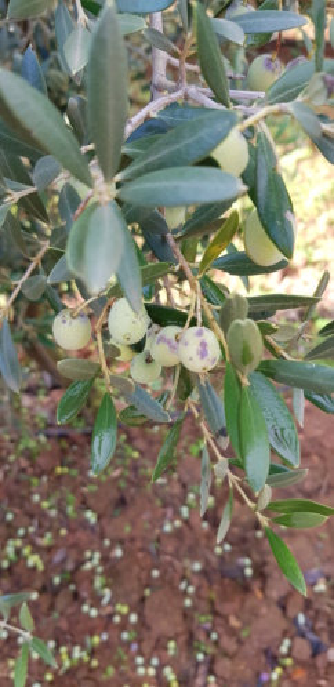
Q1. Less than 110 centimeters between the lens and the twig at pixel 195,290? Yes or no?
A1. yes

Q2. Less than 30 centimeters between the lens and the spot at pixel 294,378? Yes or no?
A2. no

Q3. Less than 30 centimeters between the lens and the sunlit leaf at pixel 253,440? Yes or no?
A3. no

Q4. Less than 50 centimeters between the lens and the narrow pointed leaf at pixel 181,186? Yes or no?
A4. yes

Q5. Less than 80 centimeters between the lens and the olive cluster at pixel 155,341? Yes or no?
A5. yes

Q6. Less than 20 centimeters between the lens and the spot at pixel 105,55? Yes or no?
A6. no

